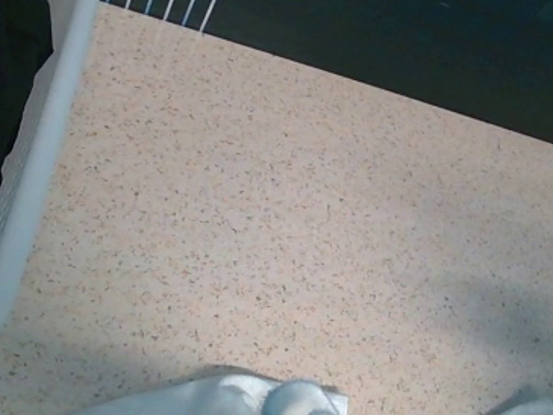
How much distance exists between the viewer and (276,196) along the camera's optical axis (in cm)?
52.0

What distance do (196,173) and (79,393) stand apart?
0.20 meters

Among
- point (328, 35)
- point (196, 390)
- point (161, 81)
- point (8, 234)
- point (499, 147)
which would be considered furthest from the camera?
point (499, 147)

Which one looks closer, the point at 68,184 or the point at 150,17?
the point at 68,184

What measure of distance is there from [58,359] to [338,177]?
30.8 cm

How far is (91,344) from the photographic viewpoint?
381mm

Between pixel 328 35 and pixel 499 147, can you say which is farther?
pixel 499 147

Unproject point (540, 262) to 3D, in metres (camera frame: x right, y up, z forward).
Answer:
(0.283, -0.060, 0.637)

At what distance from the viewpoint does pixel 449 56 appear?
642 millimetres

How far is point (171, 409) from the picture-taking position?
38.1 centimetres

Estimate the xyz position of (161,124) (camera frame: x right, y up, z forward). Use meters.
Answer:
(-0.098, 0.070, 0.505)

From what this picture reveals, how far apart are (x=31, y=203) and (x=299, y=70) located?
385mm

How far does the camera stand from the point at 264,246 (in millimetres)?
486

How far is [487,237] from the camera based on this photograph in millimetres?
620

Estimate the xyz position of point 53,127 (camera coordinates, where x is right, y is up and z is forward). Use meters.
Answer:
(-0.126, 0.045, 0.332)

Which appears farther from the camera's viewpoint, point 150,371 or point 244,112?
point 244,112

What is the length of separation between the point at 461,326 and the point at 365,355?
4.59 inches

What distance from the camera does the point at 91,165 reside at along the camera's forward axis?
45.3 centimetres

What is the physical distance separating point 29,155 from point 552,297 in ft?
1.74

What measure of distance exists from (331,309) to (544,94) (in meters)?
0.41

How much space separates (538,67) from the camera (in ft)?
2.17

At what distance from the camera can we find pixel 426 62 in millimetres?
645

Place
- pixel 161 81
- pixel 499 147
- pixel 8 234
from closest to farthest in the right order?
pixel 8 234
pixel 161 81
pixel 499 147
